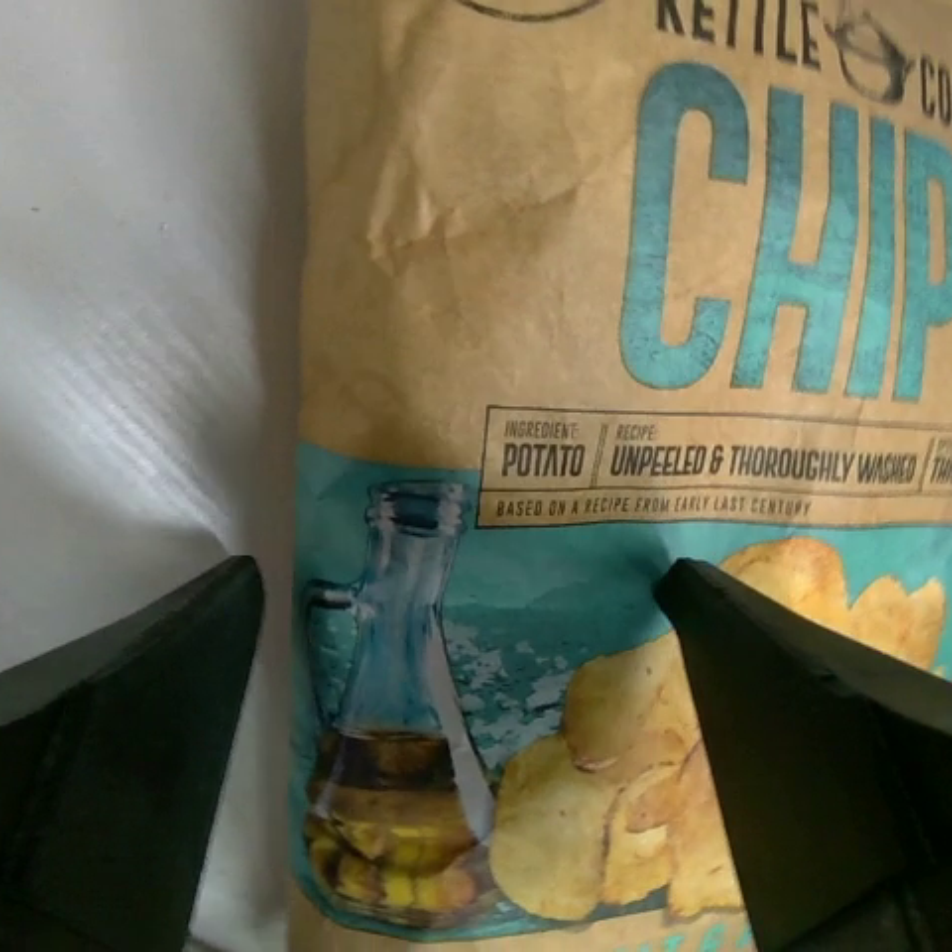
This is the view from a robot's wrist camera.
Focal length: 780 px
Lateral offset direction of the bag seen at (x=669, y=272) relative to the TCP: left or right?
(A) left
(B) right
(B) right
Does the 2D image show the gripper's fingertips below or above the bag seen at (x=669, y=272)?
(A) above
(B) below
(B) below
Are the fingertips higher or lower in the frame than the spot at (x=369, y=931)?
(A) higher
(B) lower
(A) higher
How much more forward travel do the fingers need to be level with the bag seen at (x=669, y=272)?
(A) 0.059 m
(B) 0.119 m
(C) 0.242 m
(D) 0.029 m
(D) 0.029 m
